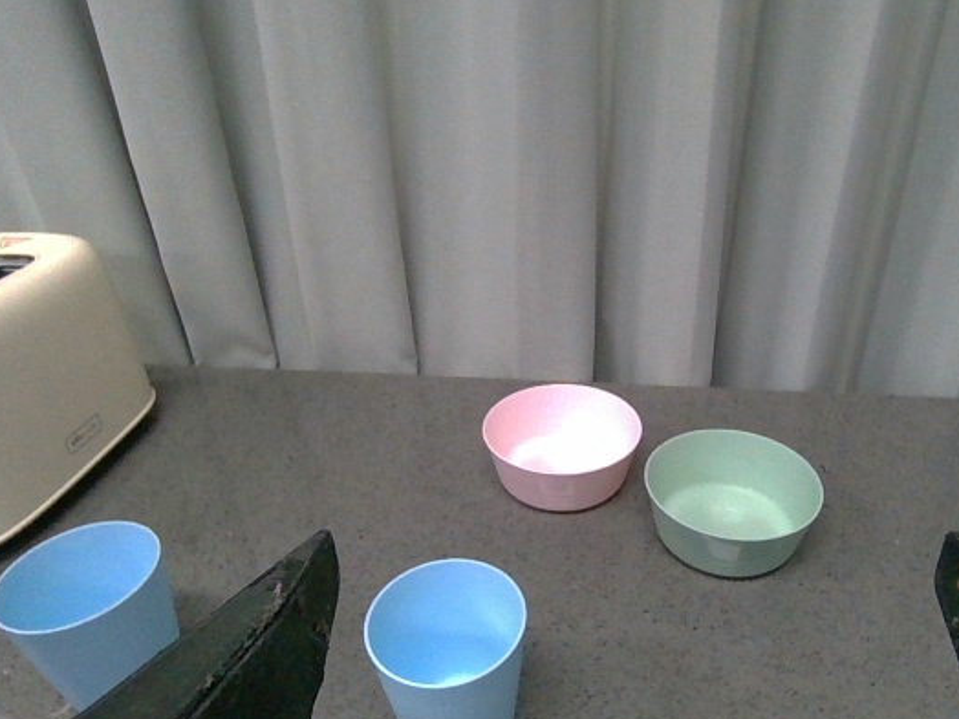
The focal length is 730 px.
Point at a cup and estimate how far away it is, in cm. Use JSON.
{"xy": [445, 624], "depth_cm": 39.1}
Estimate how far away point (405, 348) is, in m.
0.709
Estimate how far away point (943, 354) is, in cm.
68.0
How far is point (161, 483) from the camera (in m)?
0.566
